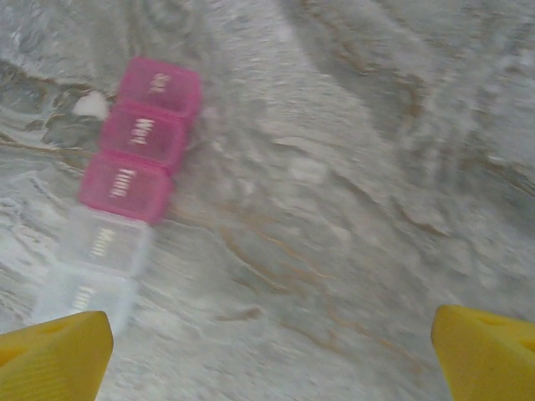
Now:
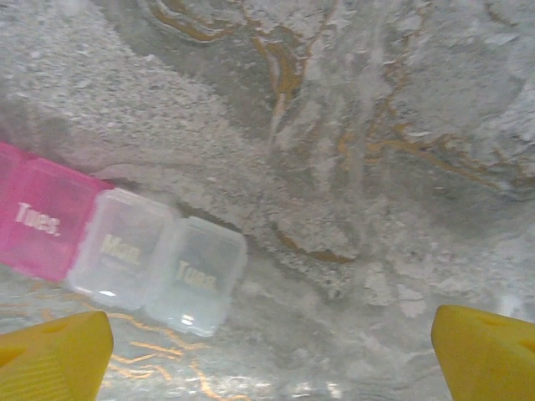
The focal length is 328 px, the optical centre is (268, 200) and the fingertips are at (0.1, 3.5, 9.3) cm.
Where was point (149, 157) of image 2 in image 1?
[315, 136]
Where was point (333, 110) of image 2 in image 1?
[440, 132]
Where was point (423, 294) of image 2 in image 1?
[495, 272]
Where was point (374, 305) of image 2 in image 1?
[458, 272]
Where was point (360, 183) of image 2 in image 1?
[455, 183]
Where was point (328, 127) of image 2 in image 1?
[436, 141]
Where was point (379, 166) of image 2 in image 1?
[469, 174]
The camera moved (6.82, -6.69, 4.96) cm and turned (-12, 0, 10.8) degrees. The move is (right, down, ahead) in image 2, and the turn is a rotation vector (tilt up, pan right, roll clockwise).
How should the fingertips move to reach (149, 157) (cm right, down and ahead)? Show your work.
Same point in image 1: (315, 136)
Lens distortion: small
Without the rotation = (315, 136) rotated by (12, 0, -10.8) degrees = (298, 52)
Shift in x = 298 - 149 = 149 px
Pixels from centre = 298 - 268 = 30 px
Depth = (focal length * move right - pixels from centre * move ahead) / shift = (328 * 6.82 - 30 * 4.96) / 149 = (2236.96 - 148.8) / 149 = 2088.16 / 149 = 14.0 cm
Right of the camera = (x - centre x) * depth / focal length = (149 - 268) * 14.0 / 328 = -5.1 cm
Down from the camera = (y - centre y) * depth / focal length = (157 - 200) * 14.0 / 328 = -1.8 cm
Offset = (right, down, depth) - fingertips = (-5.1, -1.8, 14.0) - (0.1, 3.5, 9.3) = (-5.2, -5.3, 4.7) cm
If I closed now, would that point be between the fingertips? no
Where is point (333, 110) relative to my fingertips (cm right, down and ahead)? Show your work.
Same point in image 1: (440, 132)
Lens distortion: small
Without the rotation = (440, 132) rotated by (12, 0, -10.8) degrees = (430, 22)
Shift in x = 430 - 333 = 97 px
Pixels from centre = 430 - 268 = 162 px
Depth = (focal length * move right - pixels from centre * move ahead) / shift = (328 * 6.82 - 162 * 4.96) / 97 = (2236.96 - 803.52) / 97 = 1433.44 / 97 = 14.8 cm
Right of the camera = (x - centre x) * depth / focal length = (333 - 268) * 14.8 / 328 = 2.9 cm
Down from the camera = (y - centre y) * depth / focal length = (110 - 200) * 14.8 / 328 = -4.1 cm
Offset = (right, down, depth) - fingertips = (2.9, -4.1, 14.8) - (0.1, 3.5, 9.3) = (2.8, -7.6, 5.5) cm
If I closed now, would that point be between the fingertips? no
